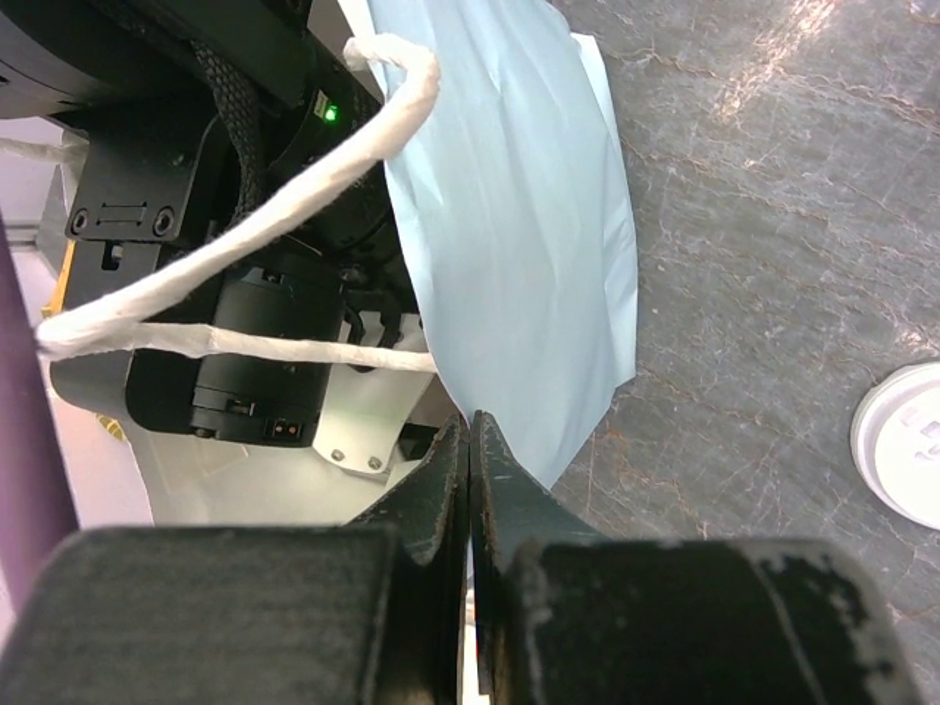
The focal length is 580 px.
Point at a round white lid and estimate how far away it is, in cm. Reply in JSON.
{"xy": [896, 426], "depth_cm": 28.3}
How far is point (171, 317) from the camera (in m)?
0.138
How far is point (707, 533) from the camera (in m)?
0.367
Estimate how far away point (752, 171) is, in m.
0.314
